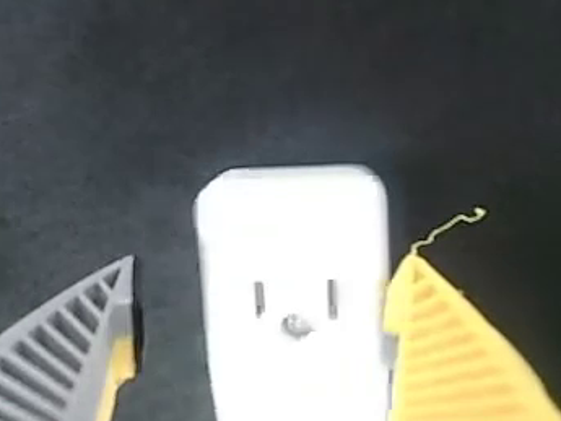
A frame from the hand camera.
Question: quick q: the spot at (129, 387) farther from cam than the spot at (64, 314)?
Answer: Yes.

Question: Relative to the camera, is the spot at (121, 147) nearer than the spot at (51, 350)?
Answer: No.

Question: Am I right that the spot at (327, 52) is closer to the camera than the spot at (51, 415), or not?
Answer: No.

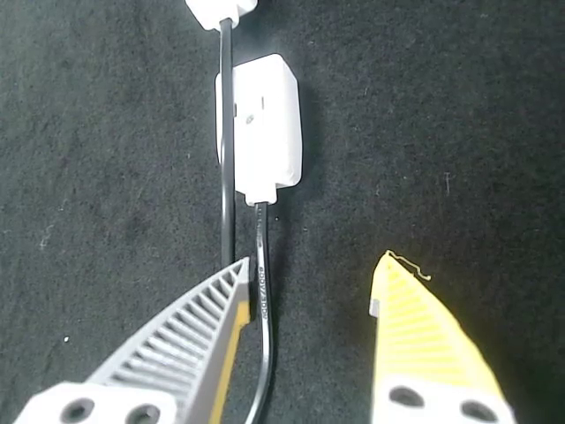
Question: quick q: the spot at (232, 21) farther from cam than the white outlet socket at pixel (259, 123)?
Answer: Yes.

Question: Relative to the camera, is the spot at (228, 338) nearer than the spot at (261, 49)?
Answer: Yes.

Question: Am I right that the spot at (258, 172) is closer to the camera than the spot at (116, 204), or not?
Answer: Yes.

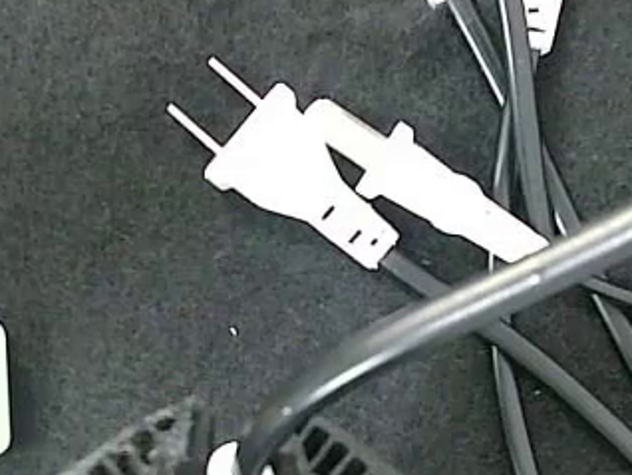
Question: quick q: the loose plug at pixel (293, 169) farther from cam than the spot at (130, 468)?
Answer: Yes.

